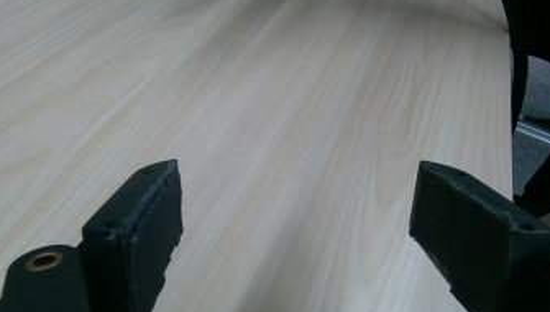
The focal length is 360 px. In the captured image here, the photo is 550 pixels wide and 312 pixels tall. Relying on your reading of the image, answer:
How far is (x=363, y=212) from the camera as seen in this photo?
0.611 feet

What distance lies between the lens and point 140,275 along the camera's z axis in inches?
2.72

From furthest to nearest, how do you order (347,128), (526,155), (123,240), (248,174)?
(526,155) → (347,128) → (248,174) → (123,240)

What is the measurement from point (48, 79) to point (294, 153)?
0.154 meters

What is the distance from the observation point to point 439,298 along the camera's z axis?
164 millimetres

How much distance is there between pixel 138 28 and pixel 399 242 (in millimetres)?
221

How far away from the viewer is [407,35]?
0.979 ft

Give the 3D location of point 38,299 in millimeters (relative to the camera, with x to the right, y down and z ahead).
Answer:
(-37, 22, 54)

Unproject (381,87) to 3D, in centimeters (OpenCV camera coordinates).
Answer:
(7.4, -4.7, 25.1)

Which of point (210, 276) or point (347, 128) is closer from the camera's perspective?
point (210, 276)

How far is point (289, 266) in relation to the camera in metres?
0.163

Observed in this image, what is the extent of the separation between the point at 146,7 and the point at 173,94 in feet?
0.320

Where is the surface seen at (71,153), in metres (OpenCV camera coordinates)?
(-0.106, -0.001, 0.181)

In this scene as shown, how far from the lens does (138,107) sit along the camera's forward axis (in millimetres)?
207

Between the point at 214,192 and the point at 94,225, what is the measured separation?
115 millimetres

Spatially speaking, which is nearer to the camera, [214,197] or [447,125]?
[214,197]

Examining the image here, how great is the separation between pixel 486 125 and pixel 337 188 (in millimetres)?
126

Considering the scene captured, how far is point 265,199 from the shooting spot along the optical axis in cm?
18.3

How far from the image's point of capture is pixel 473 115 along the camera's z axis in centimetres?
24.7

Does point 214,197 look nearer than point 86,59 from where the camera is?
Yes

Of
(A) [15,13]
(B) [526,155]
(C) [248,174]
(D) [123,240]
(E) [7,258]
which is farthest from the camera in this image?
(B) [526,155]

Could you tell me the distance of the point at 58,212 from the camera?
0.161 metres

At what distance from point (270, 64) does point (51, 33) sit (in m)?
0.148
